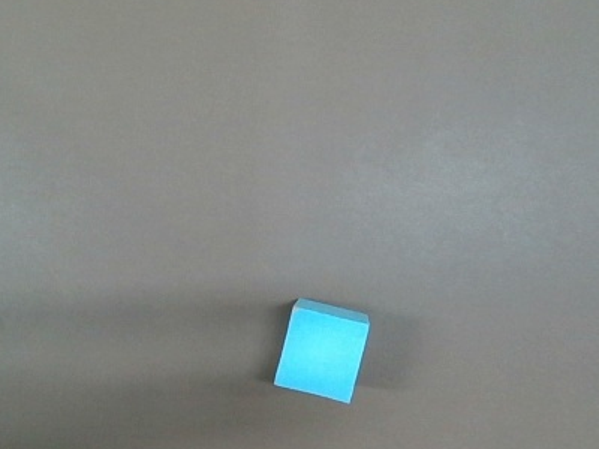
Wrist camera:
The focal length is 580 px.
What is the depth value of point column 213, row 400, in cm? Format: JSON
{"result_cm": 48.5}

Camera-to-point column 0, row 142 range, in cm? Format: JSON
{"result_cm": 50.9}

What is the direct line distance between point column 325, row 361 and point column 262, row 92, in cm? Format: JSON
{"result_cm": 22.5}

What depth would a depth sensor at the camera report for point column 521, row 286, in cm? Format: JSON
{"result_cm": 46.2}

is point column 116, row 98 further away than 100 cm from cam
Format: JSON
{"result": false}

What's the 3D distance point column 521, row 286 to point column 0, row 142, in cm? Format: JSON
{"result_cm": 45.3}

